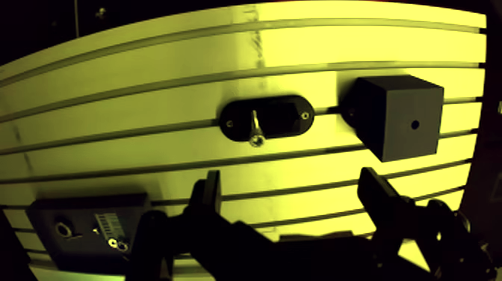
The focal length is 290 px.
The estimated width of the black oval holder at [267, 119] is 4.4 centimeters.
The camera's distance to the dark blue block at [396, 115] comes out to 24.5 centimeters.
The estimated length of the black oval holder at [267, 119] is 10.5 centimeters.
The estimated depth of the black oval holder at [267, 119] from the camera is 30.3 centimeters.
